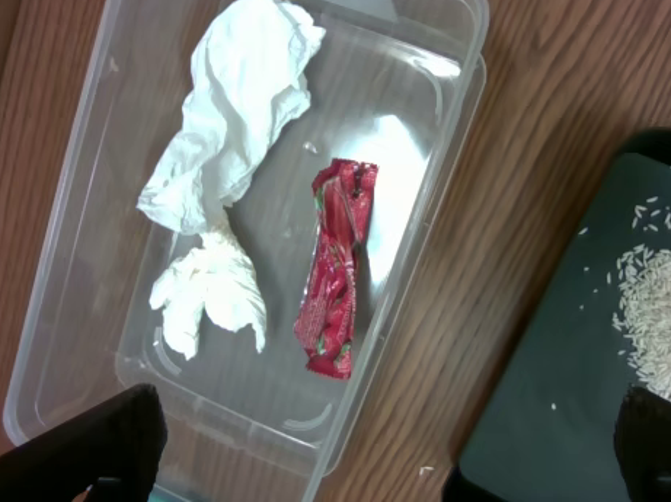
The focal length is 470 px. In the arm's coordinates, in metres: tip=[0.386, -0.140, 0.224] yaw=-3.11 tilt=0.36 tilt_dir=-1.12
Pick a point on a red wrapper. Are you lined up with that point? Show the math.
Red wrapper: pixel (344, 182)
Spot straight below the gripper: (440, 257)
Offset right in the picture ≈ -0.062 m
Offset up in the picture ≈ 0.050 m
Picture right, in the arm's axes = (cos(yaw), sin(yaw)) = (cos(-3.11), sin(-3.11)) = (-1.000, -0.032)
Picture up, in the arm's axes = (-sin(yaw), cos(yaw)) = (0.032, -1.000)
Move = offset right * picture right + offset up * picture up = -0.062 * (-1.000, -0.032) + 0.050 * (0.032, -1.000) = (0.064, -0.048) m
Goal = tip + move = (0.386, -0.140) + (0.064, -0.048) = (0.450, -0.188) m
Length of the move = sqrt(0.064^2 + (-0.048)^2) = 0.080 m
Lined up (within 0.02 m)? 0.080 >= 0.02, so no
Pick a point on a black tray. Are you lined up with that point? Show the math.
Black tray: pixel (539, 453)
Spot straight below the gripper: (440, 257)
Offset right in the picture ≈ 0.069 m
Offset up in the picture ≈ -0.132 m
Picture right, in the arm's axes = (cos(yaw), sin(yaw)) = (cos(-3.11), sin(-3.11)) = (-1.000, -0.032)
Picture up, in the arm's axes = (-sin(yaw), cos(yaw)) = (0.032, -1.000)
Move = offset right * picture right + offset up * picture up = 0.069 * (-1.000, -0.032) + (-0.132) * (0.032, -1.000) = (-0.073, 0.130) m
Goal = tip + move = (0.386, -0.140) + (-0.073, 0.130) = (0.313, -0.010) m
Length of the move = sqrt((-0.073)^2 + 0.130^2) = 0.149 m
Lined up (within 0.02 m)? 0.149 >= 0.02, so no
